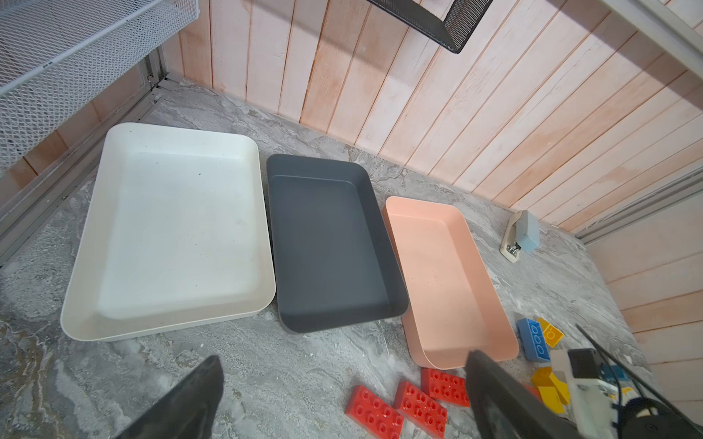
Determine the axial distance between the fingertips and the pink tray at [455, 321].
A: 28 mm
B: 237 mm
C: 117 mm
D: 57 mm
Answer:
B
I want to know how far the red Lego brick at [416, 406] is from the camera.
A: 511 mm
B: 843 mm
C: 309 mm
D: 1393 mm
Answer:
C
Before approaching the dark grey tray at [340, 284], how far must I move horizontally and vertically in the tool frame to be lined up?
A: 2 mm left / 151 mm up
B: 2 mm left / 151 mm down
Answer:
B
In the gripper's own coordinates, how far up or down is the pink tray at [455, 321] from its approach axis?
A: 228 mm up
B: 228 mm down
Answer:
B
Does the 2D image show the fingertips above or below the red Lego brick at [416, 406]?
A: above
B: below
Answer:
A
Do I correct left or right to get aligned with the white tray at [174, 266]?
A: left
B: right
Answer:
A
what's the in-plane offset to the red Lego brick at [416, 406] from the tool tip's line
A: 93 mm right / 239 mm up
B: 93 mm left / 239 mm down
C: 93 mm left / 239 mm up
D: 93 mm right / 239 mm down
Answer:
D
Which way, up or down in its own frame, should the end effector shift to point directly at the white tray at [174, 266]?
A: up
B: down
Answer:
B
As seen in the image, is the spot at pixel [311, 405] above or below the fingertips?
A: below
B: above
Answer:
A
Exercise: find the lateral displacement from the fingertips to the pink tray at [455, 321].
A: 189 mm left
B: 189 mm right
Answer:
B
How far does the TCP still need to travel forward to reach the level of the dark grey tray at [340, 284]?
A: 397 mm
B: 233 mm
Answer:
B
